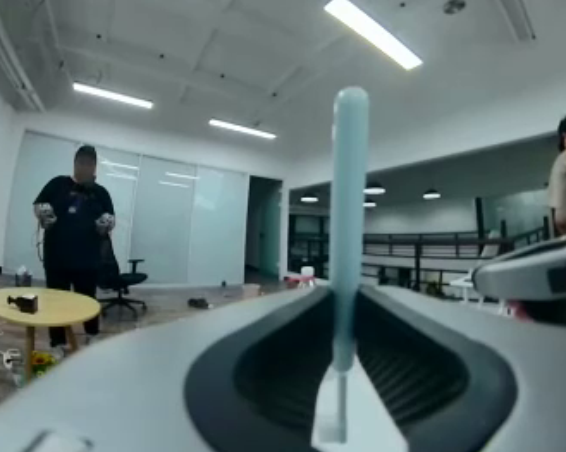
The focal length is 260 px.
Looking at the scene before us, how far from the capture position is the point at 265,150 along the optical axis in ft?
19.746

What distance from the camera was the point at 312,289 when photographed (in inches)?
4.12

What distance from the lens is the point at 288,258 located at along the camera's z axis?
19.995 ft

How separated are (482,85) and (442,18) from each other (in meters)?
1.064

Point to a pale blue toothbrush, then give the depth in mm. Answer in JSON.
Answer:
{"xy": [346, 195], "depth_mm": 92}

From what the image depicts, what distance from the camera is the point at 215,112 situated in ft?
17.554

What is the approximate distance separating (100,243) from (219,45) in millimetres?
3266

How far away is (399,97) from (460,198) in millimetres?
3940

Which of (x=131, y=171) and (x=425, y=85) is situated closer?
(x=425, y=85)

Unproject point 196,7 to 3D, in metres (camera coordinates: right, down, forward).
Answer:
(-1.231, -2.630, 2.525)

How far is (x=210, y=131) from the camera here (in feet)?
17.547

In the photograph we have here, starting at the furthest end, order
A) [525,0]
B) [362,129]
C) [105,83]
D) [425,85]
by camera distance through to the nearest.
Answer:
[105,83] → [425,85] → [525,0] → [362,129]

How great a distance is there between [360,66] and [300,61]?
3.229ft

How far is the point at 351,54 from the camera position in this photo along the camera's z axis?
10.101 ft

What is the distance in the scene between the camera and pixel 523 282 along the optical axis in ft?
0.462

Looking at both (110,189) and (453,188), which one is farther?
(453,188)

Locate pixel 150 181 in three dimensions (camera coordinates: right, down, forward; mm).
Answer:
(-2542, -756, 4806)

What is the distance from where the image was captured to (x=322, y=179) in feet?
17.009
